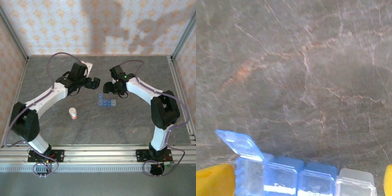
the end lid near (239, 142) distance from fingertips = 74 millimetres
